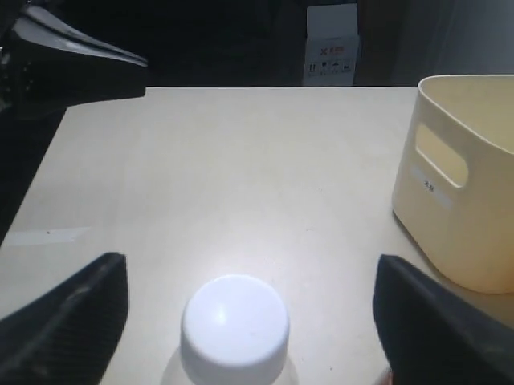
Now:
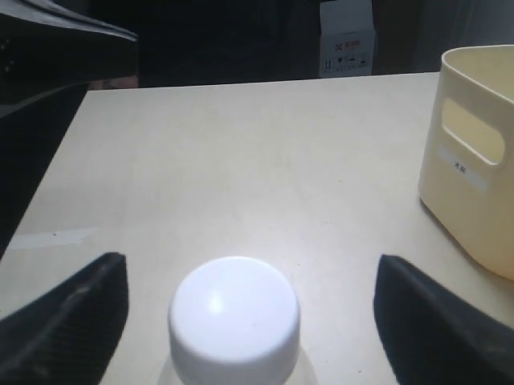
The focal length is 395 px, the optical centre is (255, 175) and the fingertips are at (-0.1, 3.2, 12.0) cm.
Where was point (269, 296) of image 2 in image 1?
[265, 310]
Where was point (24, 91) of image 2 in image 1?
[40, 108]
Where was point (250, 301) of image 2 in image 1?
[249, 314]
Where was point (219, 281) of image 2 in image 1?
[224, 296]
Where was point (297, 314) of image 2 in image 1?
[287, 325]
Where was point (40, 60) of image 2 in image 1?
[58, 82]
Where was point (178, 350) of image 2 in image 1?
[190, 355]
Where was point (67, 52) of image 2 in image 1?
[83, 75]
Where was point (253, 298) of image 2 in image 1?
[251, 312]
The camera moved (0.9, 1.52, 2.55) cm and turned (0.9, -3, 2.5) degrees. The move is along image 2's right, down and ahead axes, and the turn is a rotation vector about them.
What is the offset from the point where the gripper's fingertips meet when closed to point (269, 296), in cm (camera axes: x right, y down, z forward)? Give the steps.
Match in image 1: (265, 310)
Lens distortion: small
With the camera's turn undone = (265, 310) rotated by (-0.9, 3, -2.5) degrees = (292, 316)
Shift in x = 292 − 269 = 23 px
Pixels from centre = 292 − 255 = 37 px
Depth = (focal length × move right − pixels from centre × move ahead) ÷ shift = (395 × 0.9 − 37 × 2.55) ÷ 23 = (355.5 − 94.35) ÷ 23 = 261.15 ÷ 23 = 11.4 cm
Right of the camera = (x − centre x) × depth ÷ focal length = (269 − 255) × 11.4 ÷ 395 = 0.4 cm
Down from the camera = (y − centre y) × depth ÷ focal length = (296 − 175) × 11.4 ÷ 395 = 3.5 cm
Offset = (right, down, depth) − fingertips = (0.4, 3.5, 11.4) − (-0.1, 3.2, 12.0) = (0.5, 0.3, -0.6) cm
Would the fingertips close on that exact spot? yes
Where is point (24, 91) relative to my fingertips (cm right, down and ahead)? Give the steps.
Match in image 1: (40, 108)
Lens distortion: small
With the camera's turn undone = (40, 108) rotated by (-0.9, 3, -2.5) degrees = (64, 125)
Shift in x = 64 − 24 = 40 px
Pixels from centre = 64 − 255 = -191 px
Depth = (focal length × move right − pixels from centre × move ahead) ÷ shift = (395 × 0.9 − (-191) × 2.55) ÷ 40 = (355.5 − (-487.05)) ÷ 40 = 842.55 ÷ 40 = 21.1 cm
Right of the camera = (x − centre x) × depth ÷ focal length = (24 − 255) × 21.1 ÷ 395 = -12.3 cm
Down from the camera = (y − centre y) × depth ÷ focal length = (91 − 175) × 21.1 ÷ 395 = -4.5 cm
Offset = (right, down, depth) − fingertips = (-12.3, -4.5, 21.1) − (-0.1, 3.2, 12.0) = (-12.2, -7.7, 9.1) cm
Would the fingertips close on that exact spot? no
